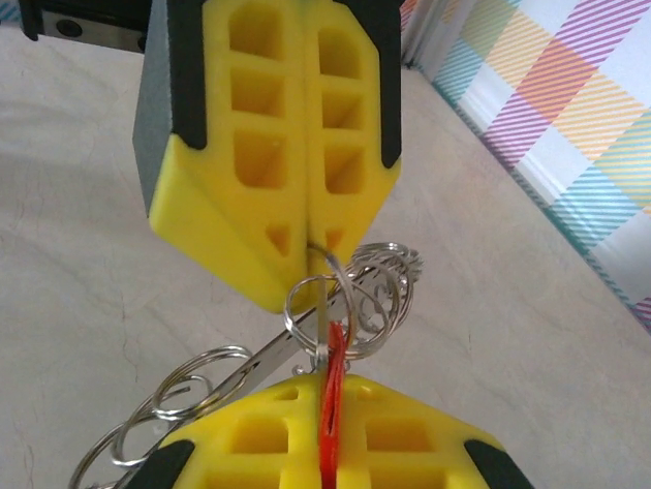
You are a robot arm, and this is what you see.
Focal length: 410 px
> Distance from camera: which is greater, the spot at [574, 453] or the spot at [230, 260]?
the spot at [574, 453]
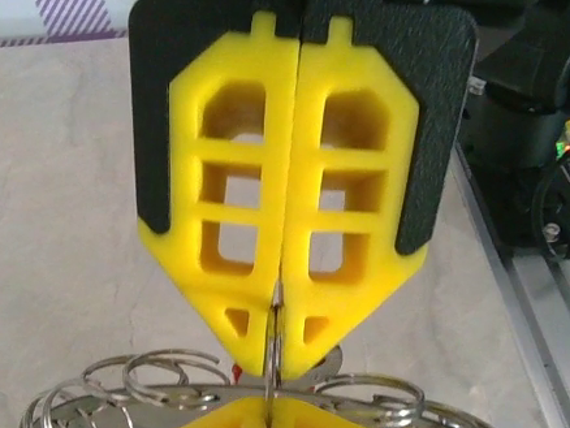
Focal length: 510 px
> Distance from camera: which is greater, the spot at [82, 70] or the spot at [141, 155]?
the spot at [82, 70]
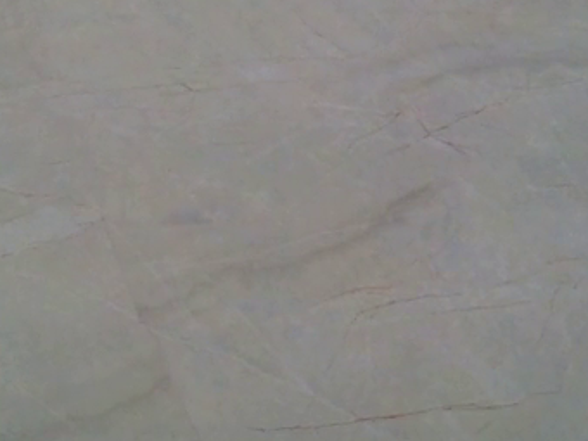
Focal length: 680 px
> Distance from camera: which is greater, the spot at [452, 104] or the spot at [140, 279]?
the spot at [452, 104]
